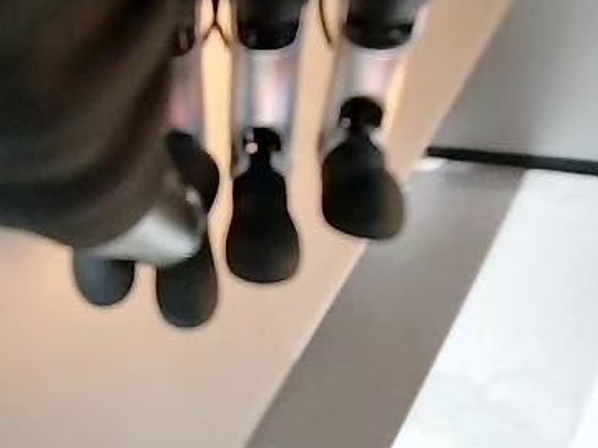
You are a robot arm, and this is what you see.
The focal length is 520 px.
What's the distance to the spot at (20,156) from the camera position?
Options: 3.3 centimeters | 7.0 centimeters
7.0 centimeters
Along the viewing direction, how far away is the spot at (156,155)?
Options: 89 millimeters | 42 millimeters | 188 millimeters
89 millimeters
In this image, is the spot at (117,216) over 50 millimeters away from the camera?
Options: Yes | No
Yes
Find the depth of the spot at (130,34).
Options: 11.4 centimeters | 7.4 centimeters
7.4 centimeters
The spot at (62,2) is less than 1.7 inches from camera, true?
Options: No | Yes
No
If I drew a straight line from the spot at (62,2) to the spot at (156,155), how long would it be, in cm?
3.0 centimeters
